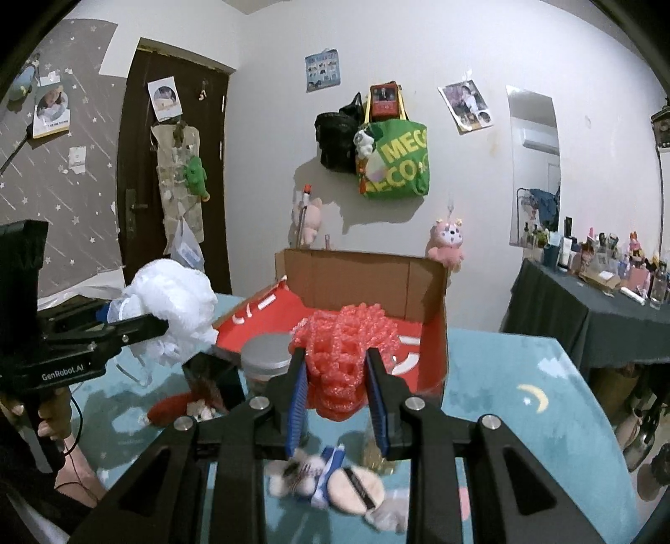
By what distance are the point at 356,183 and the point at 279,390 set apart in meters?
1.317

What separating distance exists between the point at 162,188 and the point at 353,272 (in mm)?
1189

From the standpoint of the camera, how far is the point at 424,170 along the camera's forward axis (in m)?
1.015

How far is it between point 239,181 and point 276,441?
1724mm

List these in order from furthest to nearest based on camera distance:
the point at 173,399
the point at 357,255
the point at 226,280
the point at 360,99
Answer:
1. the point at 226,280
2. the point at 360,99
3. the point at 357,255
4. the point at 173,399

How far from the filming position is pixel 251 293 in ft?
5.719

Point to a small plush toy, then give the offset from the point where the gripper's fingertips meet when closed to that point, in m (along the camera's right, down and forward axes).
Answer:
(299, 476), offset (-0.035, 0.136, 0.062)

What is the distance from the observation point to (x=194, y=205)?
1292 mm

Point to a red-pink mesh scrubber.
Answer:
(348, 339)

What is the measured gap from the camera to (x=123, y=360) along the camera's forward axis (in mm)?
357

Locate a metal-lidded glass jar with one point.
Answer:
[266, 356]

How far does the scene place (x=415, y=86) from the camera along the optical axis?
959 millimetres

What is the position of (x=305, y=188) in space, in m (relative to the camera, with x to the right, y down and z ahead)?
(-0.155, -0.529, 1.259)

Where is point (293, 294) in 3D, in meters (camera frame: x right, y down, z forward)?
(-0.099, 0.010, 0.598)

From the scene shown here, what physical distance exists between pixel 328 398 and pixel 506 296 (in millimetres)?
1388

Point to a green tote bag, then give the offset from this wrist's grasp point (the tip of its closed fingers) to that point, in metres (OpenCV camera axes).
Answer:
(398, 159), offset (0.272, -0.605, 0.863)

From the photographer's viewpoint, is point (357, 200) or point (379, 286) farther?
point (357, 200)

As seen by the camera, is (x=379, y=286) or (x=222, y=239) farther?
(x=222, y=239)

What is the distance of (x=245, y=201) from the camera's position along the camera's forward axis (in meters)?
1.522

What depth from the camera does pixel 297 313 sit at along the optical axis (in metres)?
0.565

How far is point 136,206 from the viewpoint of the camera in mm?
950
